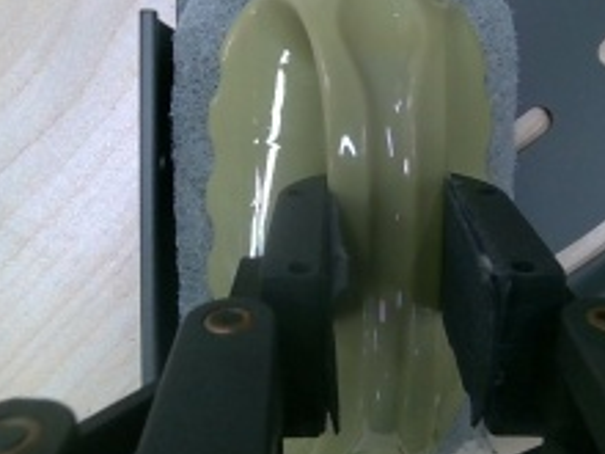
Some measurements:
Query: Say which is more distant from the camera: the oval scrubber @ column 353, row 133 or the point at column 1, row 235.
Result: the point at column 1, row 235
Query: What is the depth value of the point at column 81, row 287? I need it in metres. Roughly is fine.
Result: I'd say 0.17 m.
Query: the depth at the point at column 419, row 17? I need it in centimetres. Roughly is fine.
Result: Depth: 10 cm.
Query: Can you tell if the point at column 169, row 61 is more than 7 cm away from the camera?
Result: yes
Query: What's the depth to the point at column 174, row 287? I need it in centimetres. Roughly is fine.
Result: About 14 cm.
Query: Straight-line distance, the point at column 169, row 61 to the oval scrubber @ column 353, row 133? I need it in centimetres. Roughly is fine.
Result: The distance is about 5 cm.
